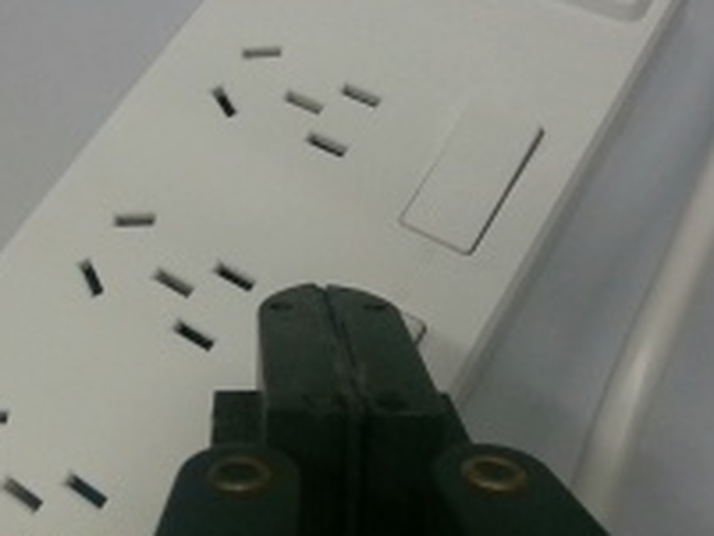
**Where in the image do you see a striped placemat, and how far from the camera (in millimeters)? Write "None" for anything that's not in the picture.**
None

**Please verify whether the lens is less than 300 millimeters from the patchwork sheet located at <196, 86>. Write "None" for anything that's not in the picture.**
None

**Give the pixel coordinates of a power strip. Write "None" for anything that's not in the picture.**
<214, 289>

